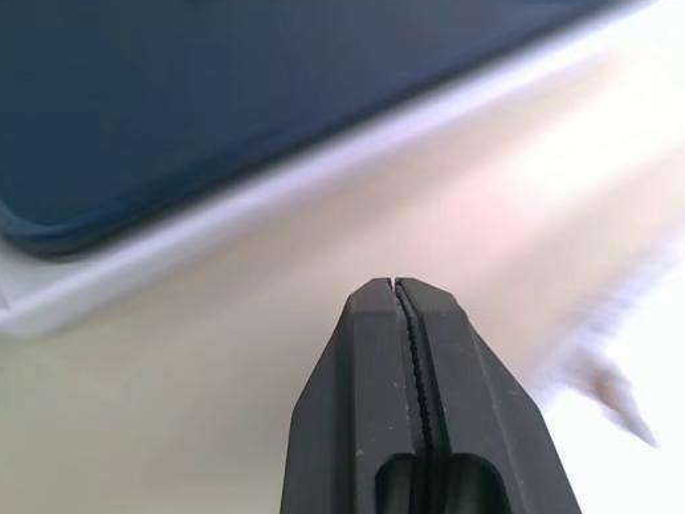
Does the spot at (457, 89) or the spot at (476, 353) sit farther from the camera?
the spot at (457, 89)
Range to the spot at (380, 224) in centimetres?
about 12.6 centimeters
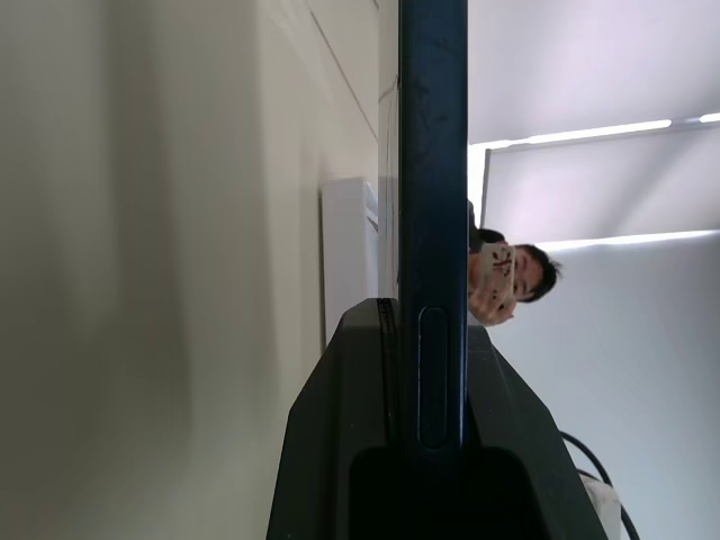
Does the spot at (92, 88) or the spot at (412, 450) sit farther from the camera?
the spot at (92, 88)
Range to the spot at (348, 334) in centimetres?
about 7.6 centimeters
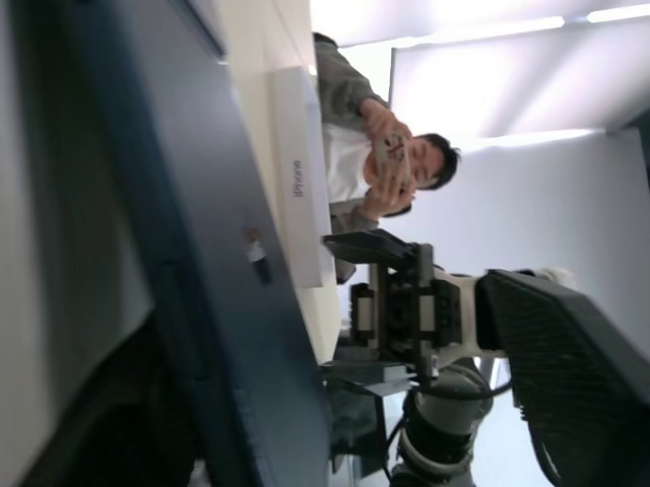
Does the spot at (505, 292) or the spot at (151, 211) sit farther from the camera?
the spot at (505, 292)
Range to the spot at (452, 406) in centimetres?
about 32.0 centimeters
